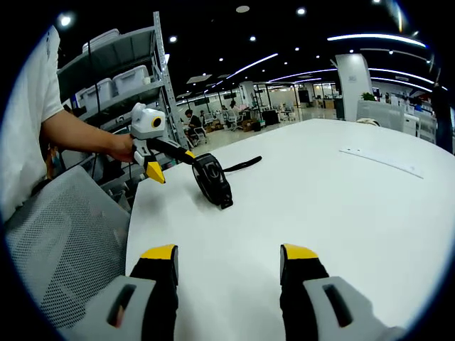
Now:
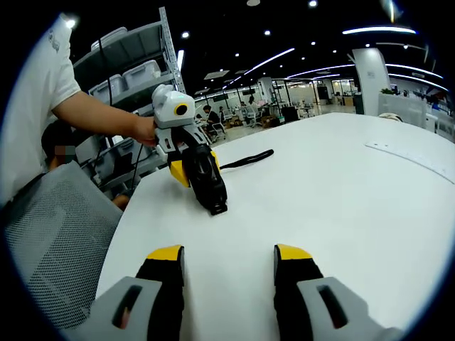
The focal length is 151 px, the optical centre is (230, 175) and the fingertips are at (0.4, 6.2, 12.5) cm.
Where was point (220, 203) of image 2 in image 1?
[227, 199]
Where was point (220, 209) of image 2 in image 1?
[226, 205]
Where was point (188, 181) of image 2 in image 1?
[199, 184]
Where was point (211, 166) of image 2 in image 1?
[219, 171]
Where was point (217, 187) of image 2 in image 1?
[224, 187]
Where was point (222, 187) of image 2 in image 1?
[228, 187]
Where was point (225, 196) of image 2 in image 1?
[230, 194]
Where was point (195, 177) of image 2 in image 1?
[208, 180]
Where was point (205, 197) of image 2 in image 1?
[214, 196]
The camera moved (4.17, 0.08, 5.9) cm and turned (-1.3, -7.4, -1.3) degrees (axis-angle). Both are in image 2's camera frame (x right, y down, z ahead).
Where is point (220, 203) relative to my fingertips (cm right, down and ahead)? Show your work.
Match in image 1: (227, 199)
Lens distortion: small
Without the rotation = (227, 199) rotated by (1.3, 7.4, 1.3) degrees = (246, 196)
Parallax in x = 246 - 220 = 26 px
Pixels from centre = 246 - 230 = 16 px
Depth = (focal length × move right - pixels from centre × move ahead) / parallax = (151 × 4.17 - 16 × 5.9) / 26 = (629.67 - 94.4) / 26 = 535.27 / 26 = 20.6 cm
Right of the camera = (x - centre x) × depth / focal length = (220 - 230) × 20.6 / 151 = -1.4 cm
Down from the camera = (y - centre y) × depth / focal length = (203 - 175) × 20.6 / 151 = 3.8 cm
Offset = (right, down, depth) - fingertips = (-1.4, 3.8, 20.6) - (0.4, 6.2, 12.5) = (-1.8, -2.4, 8.1) cm
Between the fingers? no
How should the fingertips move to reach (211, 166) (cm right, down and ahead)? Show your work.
Match in image 1: (219, 171)
Lens distortion: small
Without the rotation = (219, 171) rotated by (1.3, 7.4, 1.3) degrees = (239, 168)
Parallax in x = 239 - 211 = 28 px
Pixels from centre = 239 - 230 = 9 px
Depth = (focal length × move right - pixels from centre × move ahead) / parallax = (151 × 4.17 - 9 × 5.9) / 28 = (629.67 - 53.1) / 28 = 576.57 / 28 = 20.6 cm
Right of the camera = (x - centre x) × depth / focal length = (211 - 230) × 20.6 / 151 = -2.6 cm
Down from the camera = (y - centre y) × depth / focal length = (166 - 175) × 20.6 / 151 = -1.2 cm
Offset = (right, down, depth) - fingertips = (-2.6, -1.2, 20.6) - (0.4, 6.2, 12.5) = (-3.0, -7.4, 8.1) cm
Between the fingers? no
